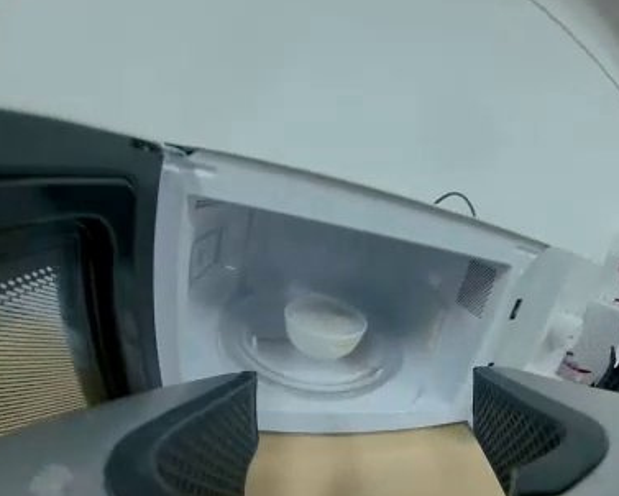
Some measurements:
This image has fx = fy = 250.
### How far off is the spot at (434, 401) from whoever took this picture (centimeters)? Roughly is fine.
21 centimeters

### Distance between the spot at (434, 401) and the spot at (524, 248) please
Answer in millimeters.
180 millimeters

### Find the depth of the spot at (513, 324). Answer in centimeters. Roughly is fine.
18 centimeters

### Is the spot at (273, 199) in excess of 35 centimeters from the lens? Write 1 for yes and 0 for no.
0

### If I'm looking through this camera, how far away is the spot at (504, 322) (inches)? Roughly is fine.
7 inches

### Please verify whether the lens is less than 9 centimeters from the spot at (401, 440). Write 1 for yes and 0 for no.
0

